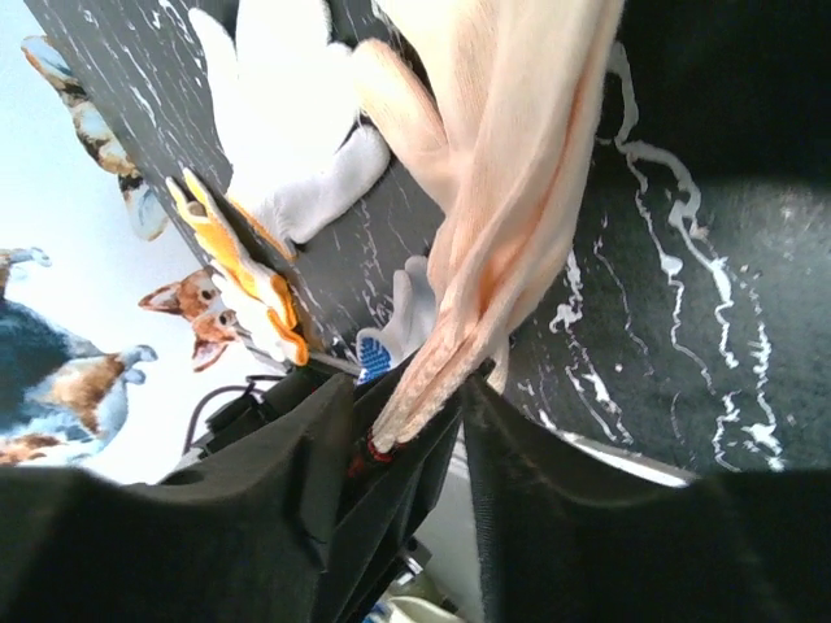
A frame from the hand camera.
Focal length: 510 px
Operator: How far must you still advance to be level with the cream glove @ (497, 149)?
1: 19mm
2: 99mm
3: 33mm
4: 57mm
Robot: 3
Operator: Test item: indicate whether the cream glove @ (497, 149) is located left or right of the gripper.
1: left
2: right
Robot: 2
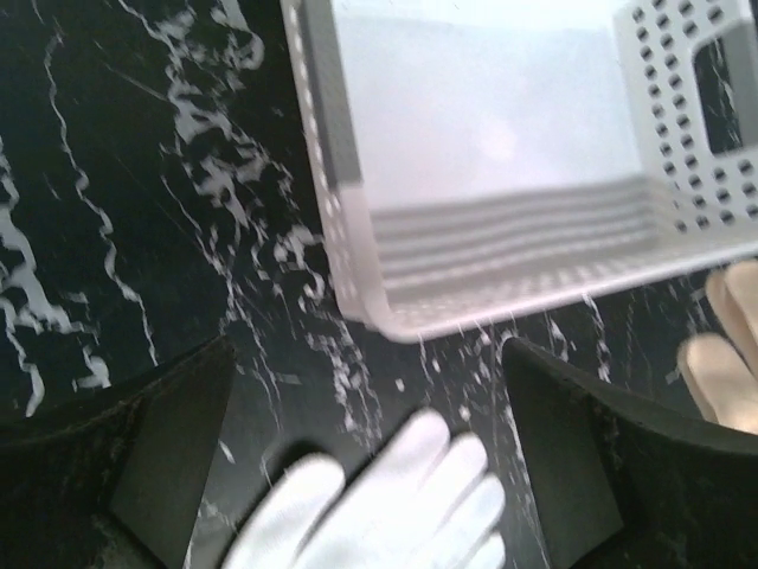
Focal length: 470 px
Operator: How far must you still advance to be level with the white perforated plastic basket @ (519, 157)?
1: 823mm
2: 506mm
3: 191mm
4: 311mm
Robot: 3
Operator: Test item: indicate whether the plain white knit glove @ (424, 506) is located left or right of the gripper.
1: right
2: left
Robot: 1
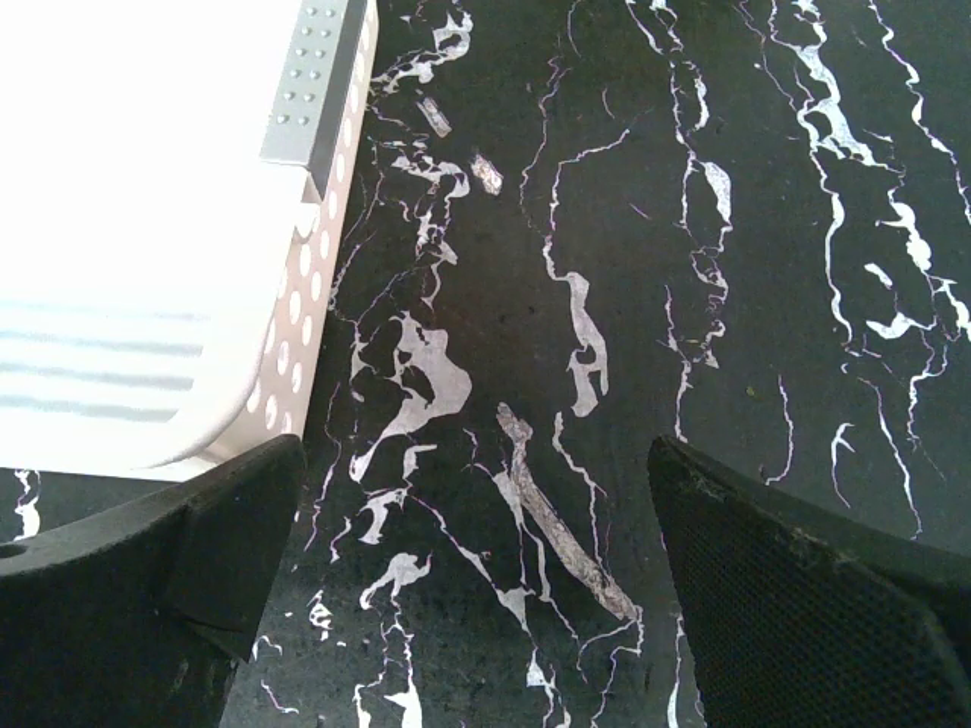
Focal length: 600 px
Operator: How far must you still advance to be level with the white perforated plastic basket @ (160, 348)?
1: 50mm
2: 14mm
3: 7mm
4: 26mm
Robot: 1
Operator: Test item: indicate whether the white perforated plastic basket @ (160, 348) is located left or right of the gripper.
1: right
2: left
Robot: 2
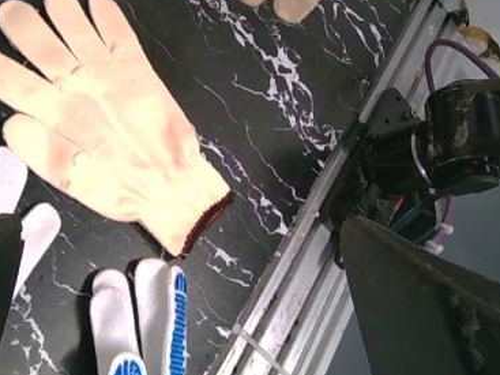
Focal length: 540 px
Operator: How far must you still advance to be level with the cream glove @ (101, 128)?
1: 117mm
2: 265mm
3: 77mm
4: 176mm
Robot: 4
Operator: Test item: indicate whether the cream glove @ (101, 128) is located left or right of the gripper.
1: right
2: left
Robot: 2
